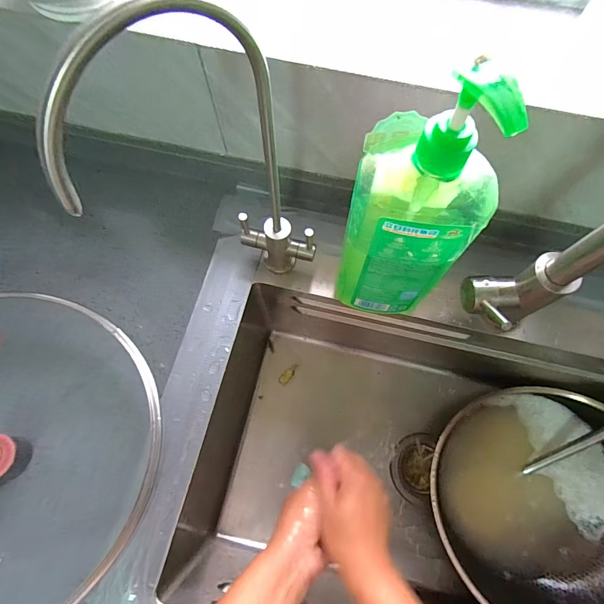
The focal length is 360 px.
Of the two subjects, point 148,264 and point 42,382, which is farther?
point 148,264

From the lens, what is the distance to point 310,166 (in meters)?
0.46

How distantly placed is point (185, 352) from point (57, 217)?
0.859 ft

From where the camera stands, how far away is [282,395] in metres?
0.87

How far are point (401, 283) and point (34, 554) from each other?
17.83 inches

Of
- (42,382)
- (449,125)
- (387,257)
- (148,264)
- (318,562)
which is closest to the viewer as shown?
(449,125)

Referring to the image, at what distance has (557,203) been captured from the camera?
419mm

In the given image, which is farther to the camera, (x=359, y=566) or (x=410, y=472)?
(x=410, y=472)

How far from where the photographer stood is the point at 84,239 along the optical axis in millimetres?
495

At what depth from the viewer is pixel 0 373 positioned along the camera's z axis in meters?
0.43

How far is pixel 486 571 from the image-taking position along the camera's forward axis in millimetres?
505

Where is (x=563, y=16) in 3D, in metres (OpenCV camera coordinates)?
(0.262, -0.284, 0.362)

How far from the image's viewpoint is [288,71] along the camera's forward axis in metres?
0.35

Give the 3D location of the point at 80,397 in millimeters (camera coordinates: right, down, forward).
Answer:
(-253, 109, 417)

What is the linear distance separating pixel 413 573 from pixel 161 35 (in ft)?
2.43

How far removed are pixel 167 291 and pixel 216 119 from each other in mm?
214

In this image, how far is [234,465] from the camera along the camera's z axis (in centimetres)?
57.6

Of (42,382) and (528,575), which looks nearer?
(42,382)

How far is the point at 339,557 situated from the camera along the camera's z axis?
338 mm

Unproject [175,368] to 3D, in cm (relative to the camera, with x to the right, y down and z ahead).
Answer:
(-14.7, 7.8, 42.4)

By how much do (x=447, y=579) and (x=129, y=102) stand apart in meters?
0.79

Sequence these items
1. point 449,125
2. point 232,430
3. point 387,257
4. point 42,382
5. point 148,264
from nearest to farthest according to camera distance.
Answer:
1. point 449,125
2. point 387,257
3. point 42,382
4. point 148,264
5. point 232,430

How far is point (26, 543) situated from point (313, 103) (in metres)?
0.53
